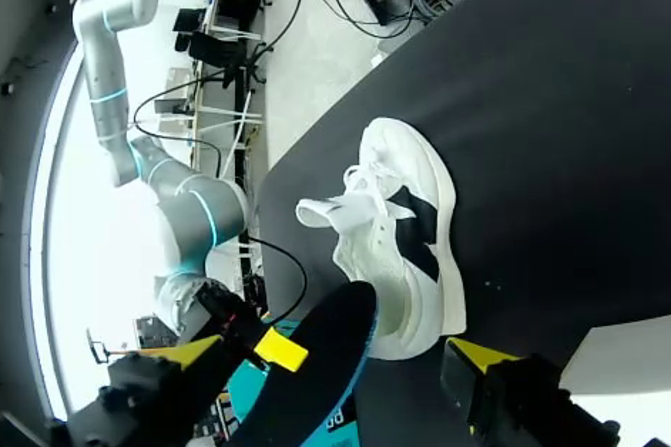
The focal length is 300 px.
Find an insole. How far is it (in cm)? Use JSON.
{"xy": [297, 402], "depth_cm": 19.6}
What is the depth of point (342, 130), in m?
0.509
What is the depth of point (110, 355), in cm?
181.5
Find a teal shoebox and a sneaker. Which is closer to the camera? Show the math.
Teal shoebox: at (334, 444), depth ≈ 46.0 cm
Sneaker: at (391, 215), depth ≈ 29.4 cm
Compare the depths: 29.4 < 46.0
Closer to the camera: sneaker
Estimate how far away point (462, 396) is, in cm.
8.2
